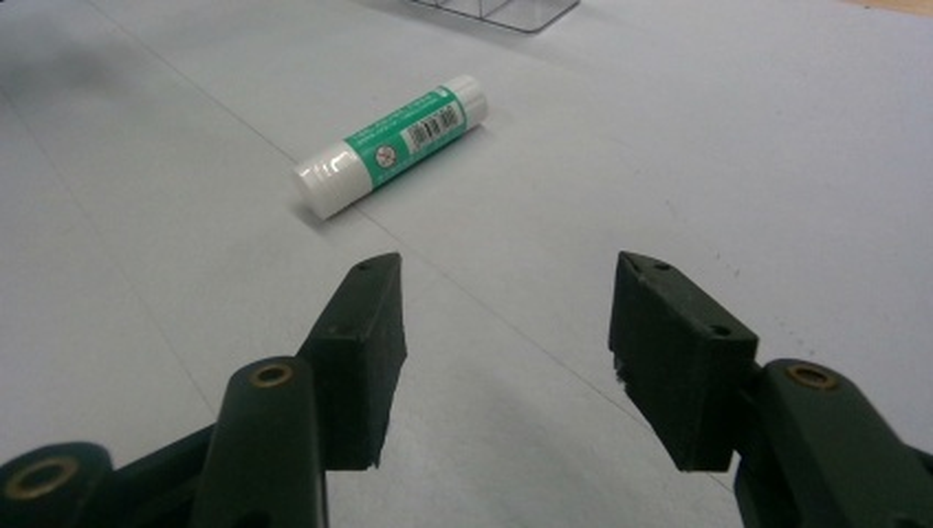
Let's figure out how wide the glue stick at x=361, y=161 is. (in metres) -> 0.024 m.
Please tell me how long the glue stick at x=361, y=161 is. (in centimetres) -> 9.6 cm.
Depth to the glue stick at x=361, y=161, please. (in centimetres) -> 20.3 cm.
